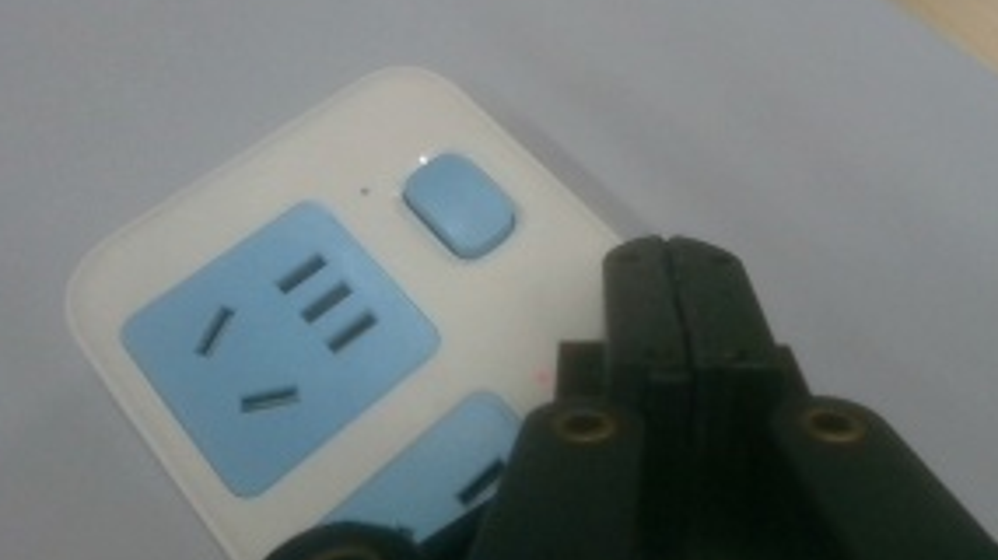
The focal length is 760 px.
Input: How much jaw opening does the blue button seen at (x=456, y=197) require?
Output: 1.3 centimeters
